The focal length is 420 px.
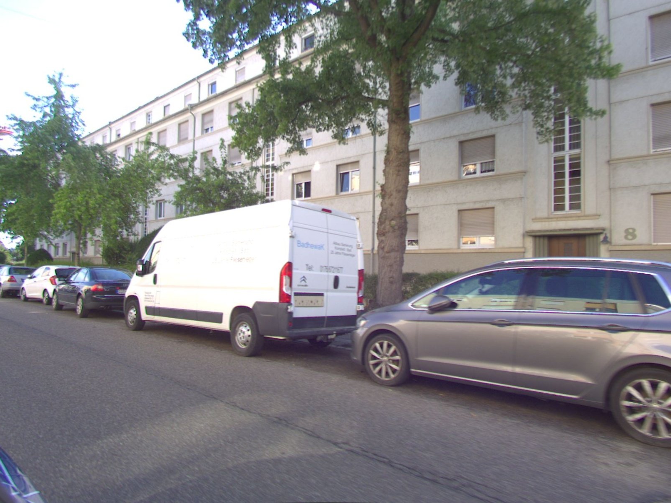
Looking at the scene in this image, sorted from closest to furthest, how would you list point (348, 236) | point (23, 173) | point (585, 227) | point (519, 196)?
point (348, 236) < point (585, 227) < point (519, 196) < point (23, 173)

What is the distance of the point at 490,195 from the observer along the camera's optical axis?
17643mm

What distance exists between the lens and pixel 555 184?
16.5 m

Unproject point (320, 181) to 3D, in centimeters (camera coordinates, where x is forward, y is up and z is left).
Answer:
(2405, 391, 89)

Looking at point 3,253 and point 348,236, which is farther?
point 3,253

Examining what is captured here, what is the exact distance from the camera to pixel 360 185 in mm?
22100

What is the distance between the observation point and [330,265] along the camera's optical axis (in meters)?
6.95

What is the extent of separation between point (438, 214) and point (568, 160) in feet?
17.9

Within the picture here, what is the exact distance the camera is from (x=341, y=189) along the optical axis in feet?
77.4

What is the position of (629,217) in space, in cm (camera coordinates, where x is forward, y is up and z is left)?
(1456, 113, -1011)

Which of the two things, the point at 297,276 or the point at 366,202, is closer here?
the point at 297,276

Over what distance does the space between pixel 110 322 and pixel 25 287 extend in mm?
8992

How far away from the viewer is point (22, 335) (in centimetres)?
815

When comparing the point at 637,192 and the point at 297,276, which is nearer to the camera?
the point at 297,276

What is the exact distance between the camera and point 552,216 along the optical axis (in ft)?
53.9

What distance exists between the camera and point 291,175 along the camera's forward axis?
25.6 metres

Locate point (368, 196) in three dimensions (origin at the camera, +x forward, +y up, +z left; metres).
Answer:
(21.70, 2.77, -1.74)

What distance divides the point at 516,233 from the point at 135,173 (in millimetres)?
22992

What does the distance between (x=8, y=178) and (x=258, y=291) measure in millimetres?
25409

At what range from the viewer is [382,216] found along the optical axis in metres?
11.2

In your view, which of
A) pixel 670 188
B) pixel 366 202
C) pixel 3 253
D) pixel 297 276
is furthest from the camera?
pixel 3 253

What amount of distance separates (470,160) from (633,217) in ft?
21.1

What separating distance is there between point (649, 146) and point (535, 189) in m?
3.75
